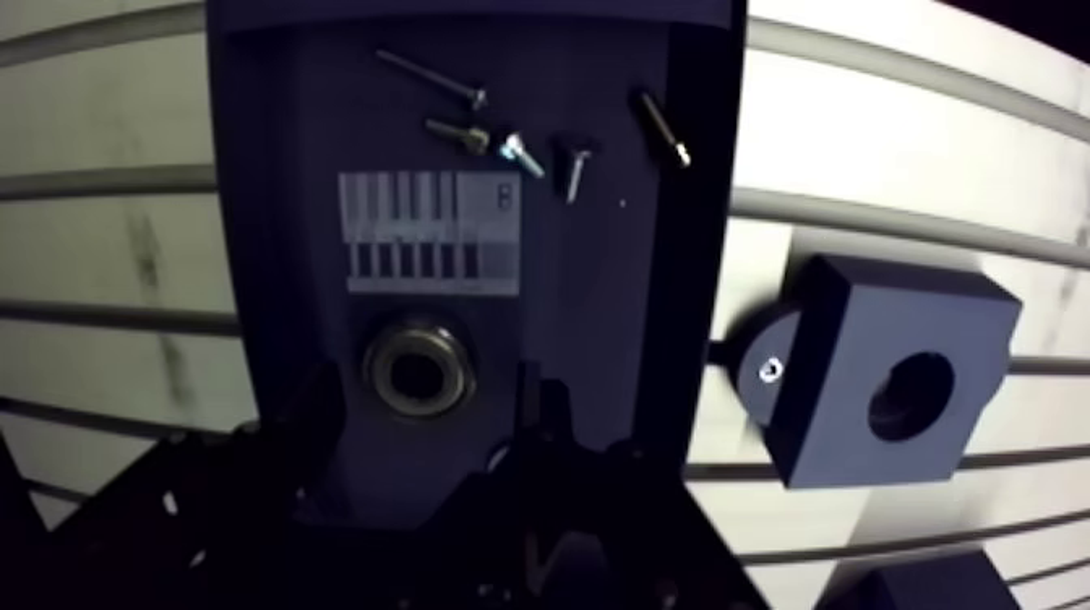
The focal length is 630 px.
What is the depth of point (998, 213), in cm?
17.1
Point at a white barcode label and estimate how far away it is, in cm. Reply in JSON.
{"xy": [429, 221], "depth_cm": 16.8}
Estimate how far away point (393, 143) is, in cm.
15.8
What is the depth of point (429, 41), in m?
0.146
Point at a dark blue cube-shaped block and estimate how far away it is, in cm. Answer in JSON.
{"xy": [891, 417], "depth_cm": 19.0}
